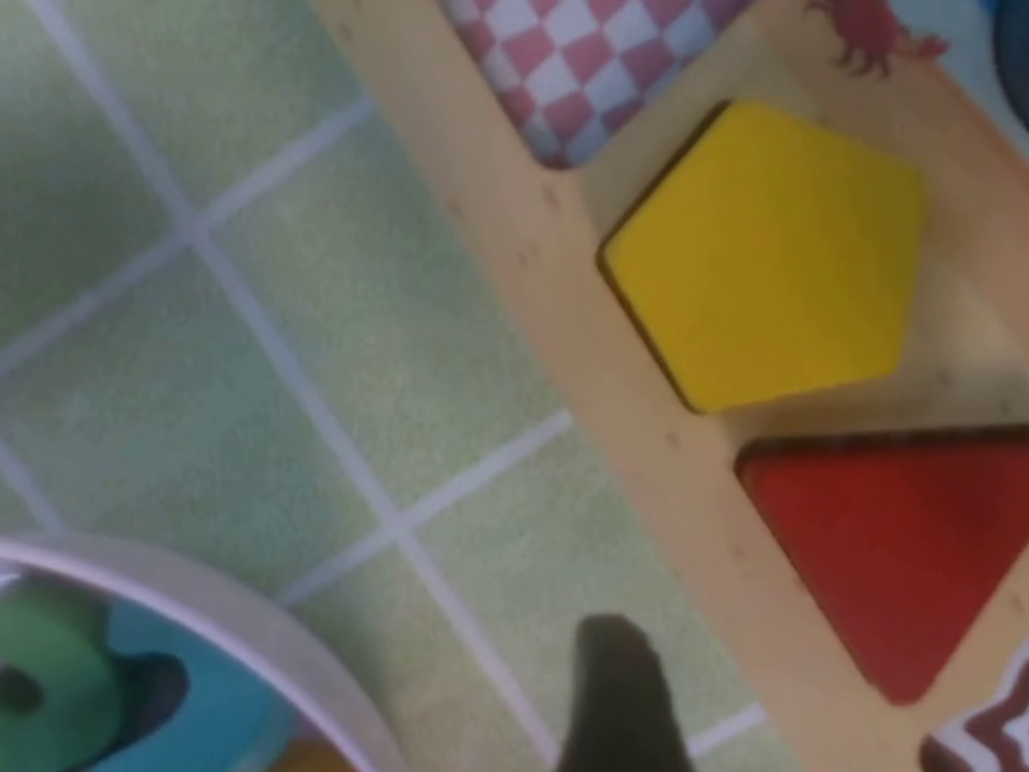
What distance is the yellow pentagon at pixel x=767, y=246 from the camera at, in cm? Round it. 14cm
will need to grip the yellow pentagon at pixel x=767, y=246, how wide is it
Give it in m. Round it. 0.04m
